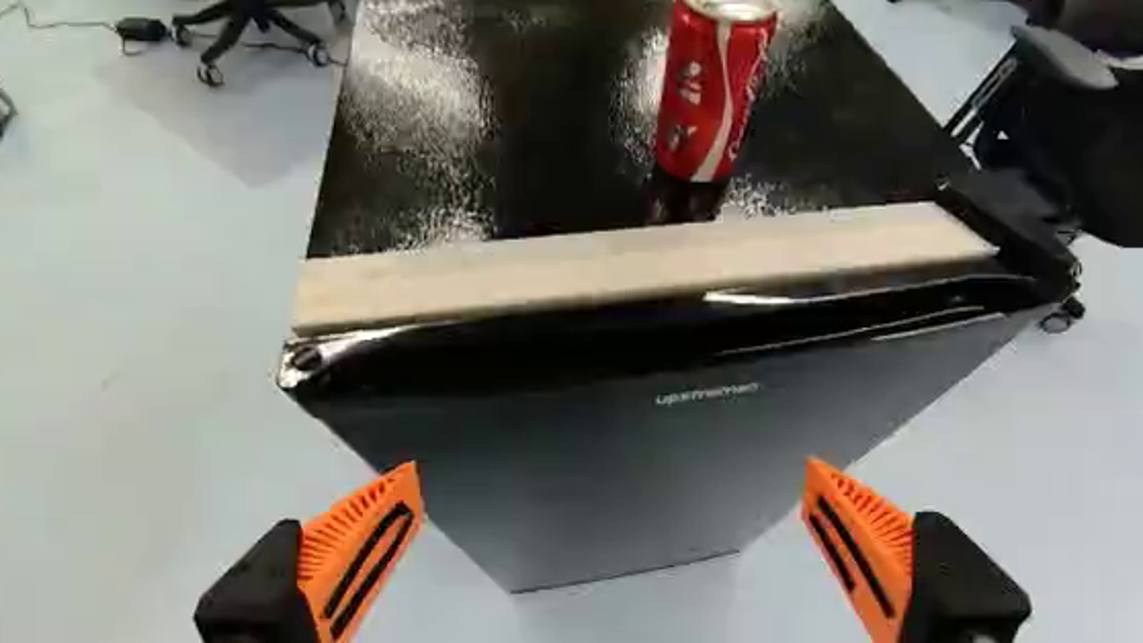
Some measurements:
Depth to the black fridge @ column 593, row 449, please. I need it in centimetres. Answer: Around 37.0 cm.
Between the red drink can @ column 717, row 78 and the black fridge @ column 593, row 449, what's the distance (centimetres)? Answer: roughly 25.4 cm
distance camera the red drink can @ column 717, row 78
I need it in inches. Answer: Its depth is about 10.7 in.
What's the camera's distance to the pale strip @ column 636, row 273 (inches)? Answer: Roughly 11.4 in from the viewpoint.
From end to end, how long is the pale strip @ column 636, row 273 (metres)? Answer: 0.418 m or so.
